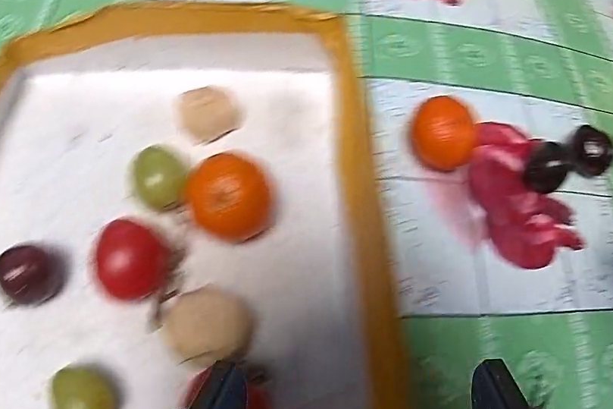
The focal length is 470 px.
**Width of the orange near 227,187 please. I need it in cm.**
3.2 centimeters.

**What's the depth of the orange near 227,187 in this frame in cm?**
17.1 centimeters.

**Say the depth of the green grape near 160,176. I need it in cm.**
17.6 centimeters.

